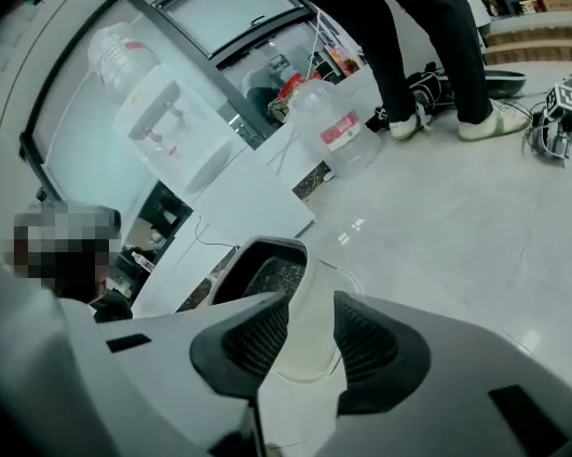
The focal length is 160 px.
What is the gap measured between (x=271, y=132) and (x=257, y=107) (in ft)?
0.946

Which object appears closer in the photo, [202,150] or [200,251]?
[202,150]

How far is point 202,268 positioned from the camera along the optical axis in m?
0.967

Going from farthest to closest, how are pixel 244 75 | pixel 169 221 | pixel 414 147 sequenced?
1. pixel 169 221
2. pixel 244 75
3. pixel 414 147

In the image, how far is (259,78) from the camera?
0.967 metres

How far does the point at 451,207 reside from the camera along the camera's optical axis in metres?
0.266

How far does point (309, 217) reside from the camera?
0.648m

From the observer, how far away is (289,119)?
2.046 feet

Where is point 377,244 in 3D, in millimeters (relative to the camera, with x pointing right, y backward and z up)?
(235, -384, -45)

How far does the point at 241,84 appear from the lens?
0.937 m

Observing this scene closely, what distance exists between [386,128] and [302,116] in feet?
1.752

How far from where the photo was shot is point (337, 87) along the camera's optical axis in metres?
0.502

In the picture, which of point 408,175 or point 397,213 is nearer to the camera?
point 397,213

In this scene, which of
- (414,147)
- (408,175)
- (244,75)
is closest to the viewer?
(408,175)

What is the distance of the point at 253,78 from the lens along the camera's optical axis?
95.3cm

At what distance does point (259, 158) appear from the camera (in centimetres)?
52.3

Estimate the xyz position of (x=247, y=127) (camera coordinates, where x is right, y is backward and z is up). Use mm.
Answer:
(-277, -984, 678)

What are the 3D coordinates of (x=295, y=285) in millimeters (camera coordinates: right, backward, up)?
(16, -298, -106)

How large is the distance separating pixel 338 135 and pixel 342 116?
3.02 inches

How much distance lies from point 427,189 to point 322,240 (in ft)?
1.235

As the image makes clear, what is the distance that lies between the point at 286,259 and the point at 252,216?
29.6 centimetres

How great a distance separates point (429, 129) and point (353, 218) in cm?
54.0

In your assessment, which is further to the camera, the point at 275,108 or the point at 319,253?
the point at 275,108
